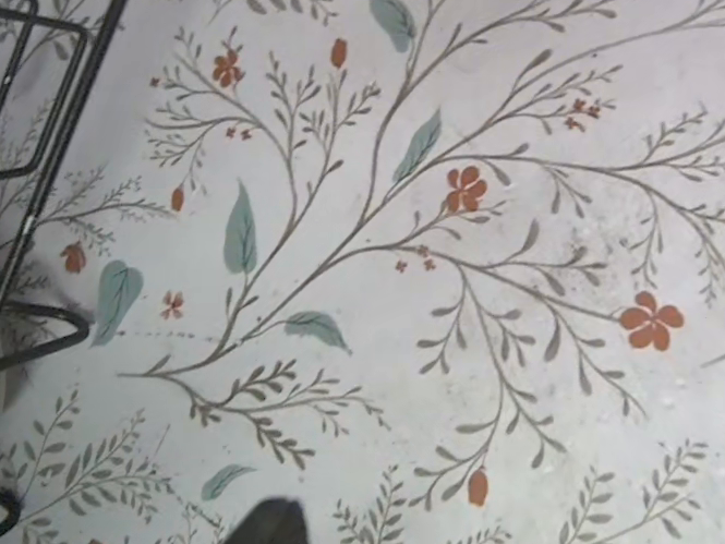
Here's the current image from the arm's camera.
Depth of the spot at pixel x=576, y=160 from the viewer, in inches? I'd say 9.3 inches.
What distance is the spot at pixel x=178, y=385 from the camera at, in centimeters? Approximately 31.7 centimeters.
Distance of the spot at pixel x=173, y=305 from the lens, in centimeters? It's about 31.5 centimeters away.
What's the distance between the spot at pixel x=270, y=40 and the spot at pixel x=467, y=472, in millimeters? Best guess: 164 millimeters.
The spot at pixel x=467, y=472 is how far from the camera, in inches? Close to 10.4 inches.
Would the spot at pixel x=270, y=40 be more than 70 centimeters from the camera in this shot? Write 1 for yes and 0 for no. 0
